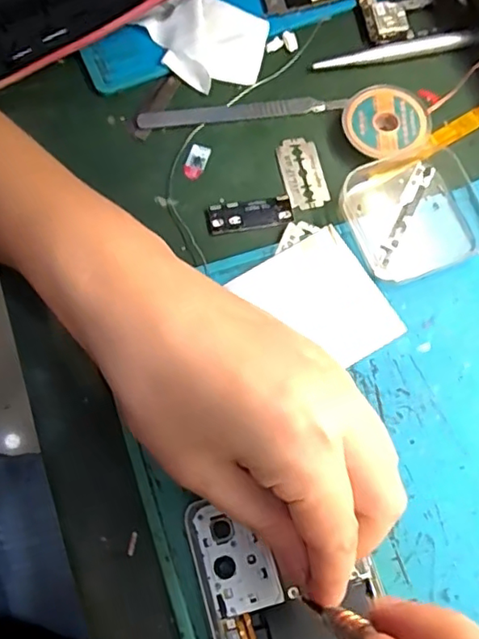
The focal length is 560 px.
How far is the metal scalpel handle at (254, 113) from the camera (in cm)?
30.8
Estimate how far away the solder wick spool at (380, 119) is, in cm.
29.9
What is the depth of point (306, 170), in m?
0.299
